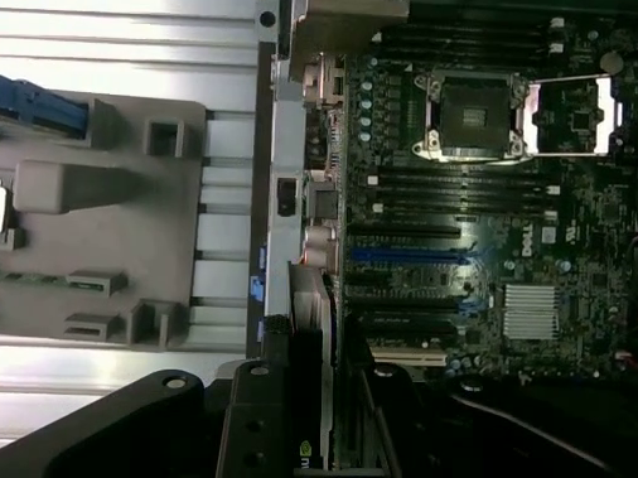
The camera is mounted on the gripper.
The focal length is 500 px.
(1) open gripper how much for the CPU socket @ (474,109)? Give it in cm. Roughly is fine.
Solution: 8 centimetres
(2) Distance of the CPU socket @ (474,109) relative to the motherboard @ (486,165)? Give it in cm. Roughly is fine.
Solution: 5 centimetres
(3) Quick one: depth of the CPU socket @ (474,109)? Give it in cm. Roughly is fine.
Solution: 41 centimetres
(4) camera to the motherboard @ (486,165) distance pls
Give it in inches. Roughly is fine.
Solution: 16 inches
